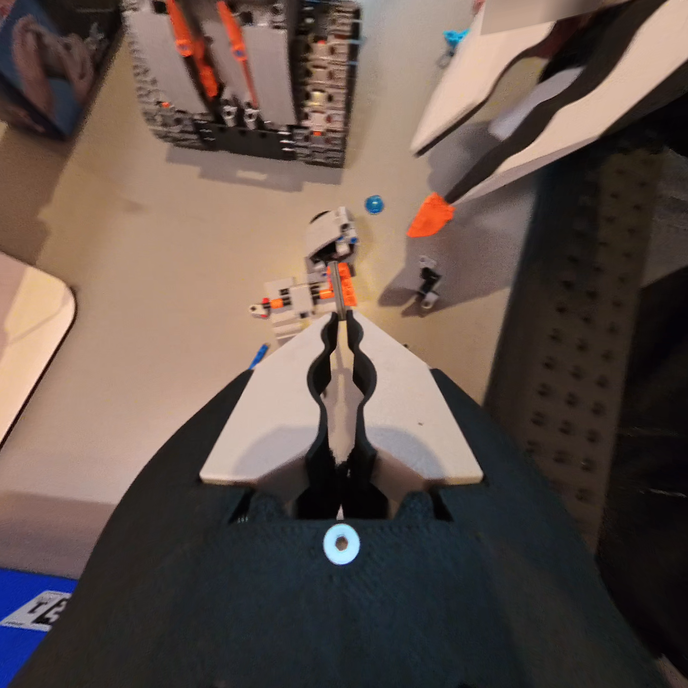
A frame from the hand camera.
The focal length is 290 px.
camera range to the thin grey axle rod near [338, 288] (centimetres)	15.1
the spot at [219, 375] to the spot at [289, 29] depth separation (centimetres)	6.8
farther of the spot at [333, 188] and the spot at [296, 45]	spot at [333, 188]
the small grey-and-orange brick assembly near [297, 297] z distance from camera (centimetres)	22.8
